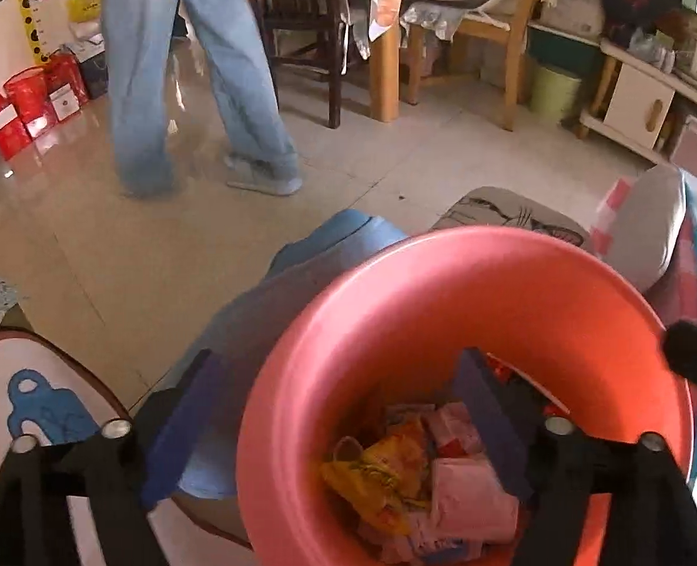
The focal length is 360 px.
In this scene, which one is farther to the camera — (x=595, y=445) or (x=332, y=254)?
(x=332, y=254)

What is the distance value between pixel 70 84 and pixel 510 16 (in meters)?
2.547

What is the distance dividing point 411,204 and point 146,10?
0.873m

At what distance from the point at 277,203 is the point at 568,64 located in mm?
1269

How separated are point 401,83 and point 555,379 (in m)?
1.433

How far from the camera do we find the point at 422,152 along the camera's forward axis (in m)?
1.116

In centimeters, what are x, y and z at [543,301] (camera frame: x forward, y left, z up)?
(19.9, -12.0, -1.3)

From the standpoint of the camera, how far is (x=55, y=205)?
1.087 m

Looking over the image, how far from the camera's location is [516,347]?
22.8 centimetres

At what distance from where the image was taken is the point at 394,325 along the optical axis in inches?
8.42

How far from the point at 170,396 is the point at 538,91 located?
166.5 centimetres

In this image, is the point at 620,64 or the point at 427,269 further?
the point at 620,64

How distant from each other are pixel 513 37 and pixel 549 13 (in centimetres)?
35.1

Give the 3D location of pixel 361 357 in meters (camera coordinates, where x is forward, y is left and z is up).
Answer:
(0.211, -0.008, -0.044)

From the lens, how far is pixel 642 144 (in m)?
0.999

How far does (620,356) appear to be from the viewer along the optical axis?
0.172 m

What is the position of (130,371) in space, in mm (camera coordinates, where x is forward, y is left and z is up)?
(680, 479, -203)

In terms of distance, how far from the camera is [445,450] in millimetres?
254

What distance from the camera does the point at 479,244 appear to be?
194 mm

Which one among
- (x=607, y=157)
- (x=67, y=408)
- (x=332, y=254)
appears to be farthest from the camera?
(x=607, y=157)

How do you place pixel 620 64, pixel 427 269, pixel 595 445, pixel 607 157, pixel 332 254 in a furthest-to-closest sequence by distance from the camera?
pixel 607 157 > pixel 620 64 > pixel 332 254 > pixel 427 269 > pixel 595 445

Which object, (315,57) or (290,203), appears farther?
(315,57)

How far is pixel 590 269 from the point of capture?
0.175m
